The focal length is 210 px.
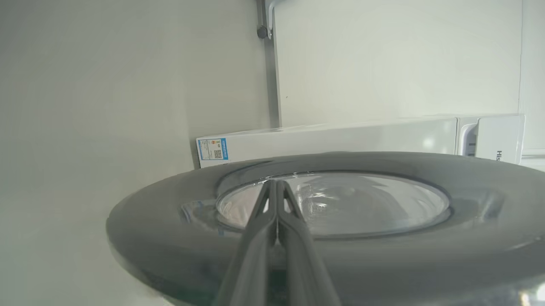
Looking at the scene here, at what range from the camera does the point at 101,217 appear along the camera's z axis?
0.441 m

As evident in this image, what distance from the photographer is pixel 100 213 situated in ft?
1.452

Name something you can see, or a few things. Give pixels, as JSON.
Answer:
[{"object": "blue label", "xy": [212, 149]}, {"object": "pale wall", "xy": [107, 106]}]

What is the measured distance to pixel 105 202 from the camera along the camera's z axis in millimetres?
450
